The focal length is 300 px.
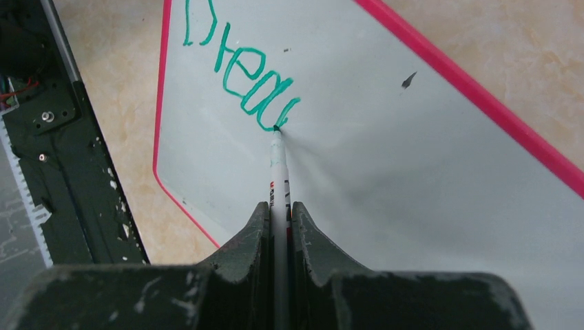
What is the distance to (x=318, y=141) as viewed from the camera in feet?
0.568

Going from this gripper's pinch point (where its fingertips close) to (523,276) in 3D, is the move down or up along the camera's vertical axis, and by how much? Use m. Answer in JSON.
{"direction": "down", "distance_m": 0.031}

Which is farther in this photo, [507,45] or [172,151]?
[507,45]

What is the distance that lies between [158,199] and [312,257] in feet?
1.129

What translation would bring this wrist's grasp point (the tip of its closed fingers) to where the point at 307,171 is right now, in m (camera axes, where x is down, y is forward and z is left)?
(-0.018, 0.043, -0.014)

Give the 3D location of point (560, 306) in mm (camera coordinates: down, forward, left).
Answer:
(65, 138, -125)

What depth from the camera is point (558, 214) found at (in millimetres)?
114

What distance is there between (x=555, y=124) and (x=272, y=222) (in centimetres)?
37.8

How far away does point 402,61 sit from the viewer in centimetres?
11.8

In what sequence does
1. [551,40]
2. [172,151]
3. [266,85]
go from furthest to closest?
[551,40] > [172,151] > [266,85]

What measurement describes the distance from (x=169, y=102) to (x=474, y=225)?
224 millimetres

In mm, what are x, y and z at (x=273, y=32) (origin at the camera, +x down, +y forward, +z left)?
(-67, 148, 10)

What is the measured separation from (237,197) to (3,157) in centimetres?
36.1

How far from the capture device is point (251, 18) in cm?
15.2

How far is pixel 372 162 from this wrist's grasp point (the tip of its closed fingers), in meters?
0.053

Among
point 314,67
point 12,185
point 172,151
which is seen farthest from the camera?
point 12,185

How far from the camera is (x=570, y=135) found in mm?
327

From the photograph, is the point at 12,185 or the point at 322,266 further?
the point at 12,185

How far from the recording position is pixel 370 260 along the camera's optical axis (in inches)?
8.00

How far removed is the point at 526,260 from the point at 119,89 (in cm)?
43.8

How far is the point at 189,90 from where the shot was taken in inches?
8.41

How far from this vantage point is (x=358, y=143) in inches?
6.19

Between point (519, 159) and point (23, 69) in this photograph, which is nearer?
point (519, 159)

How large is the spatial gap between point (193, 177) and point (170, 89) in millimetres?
95

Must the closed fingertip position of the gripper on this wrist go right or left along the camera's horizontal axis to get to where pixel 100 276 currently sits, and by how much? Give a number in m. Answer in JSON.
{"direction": "left", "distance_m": 0.018}

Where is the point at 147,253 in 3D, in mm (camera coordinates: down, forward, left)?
(109, 374, 184)

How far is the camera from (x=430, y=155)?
0.444 ft
